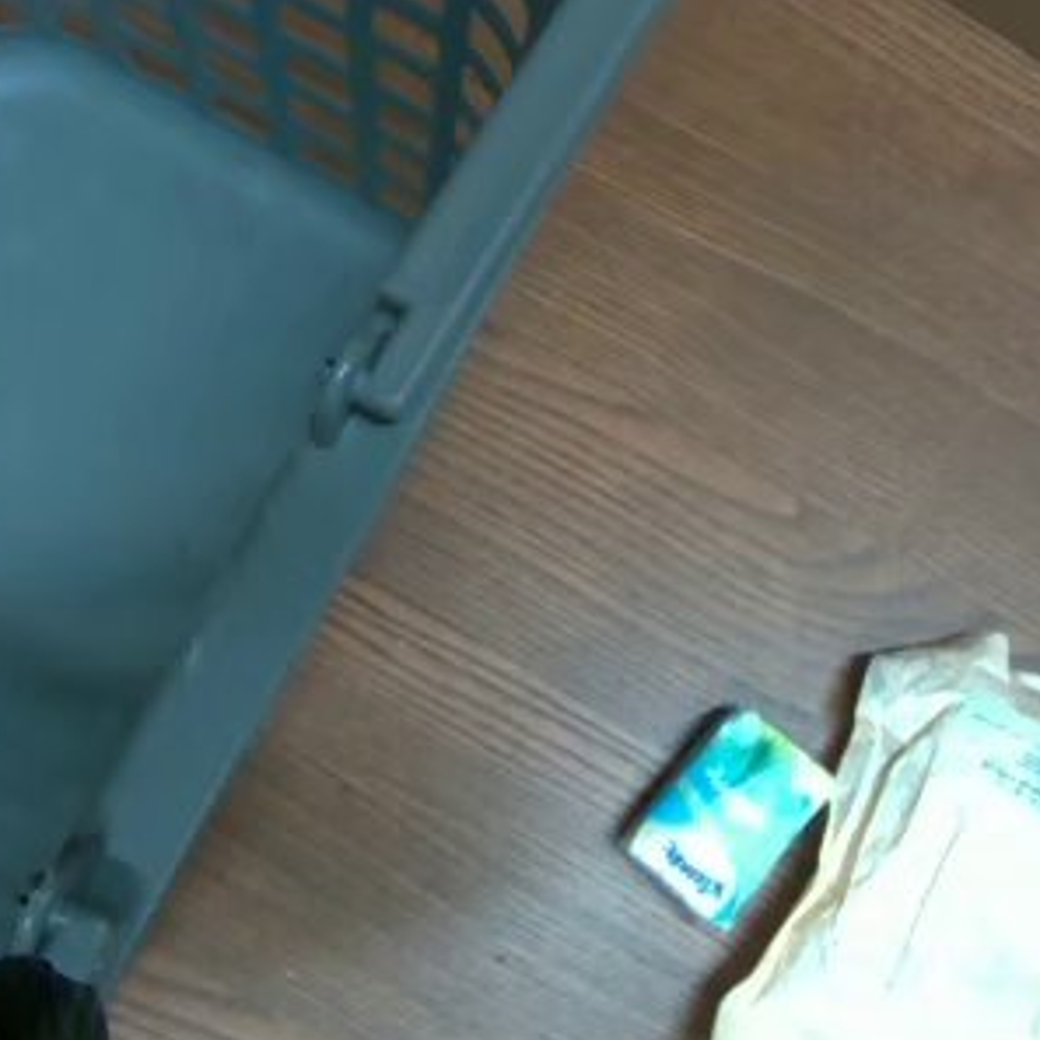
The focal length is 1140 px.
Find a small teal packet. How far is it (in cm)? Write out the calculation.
Pixel: (744, 796)
Edge pixels: (672, 890), (786, 740)
Size in the image = √((786 - 672)² + (890 - 740)²) = 188 px
Real size ≈ 7.3 cm
Distance from the camera = focal length · real size / size in the image = 1140 · 7.3 / 188 = 44.3 cm
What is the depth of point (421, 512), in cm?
46.7
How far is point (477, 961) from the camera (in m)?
0.447
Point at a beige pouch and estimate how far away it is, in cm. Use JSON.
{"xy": [908, 1024], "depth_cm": 43.6}
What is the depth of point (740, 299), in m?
0.499
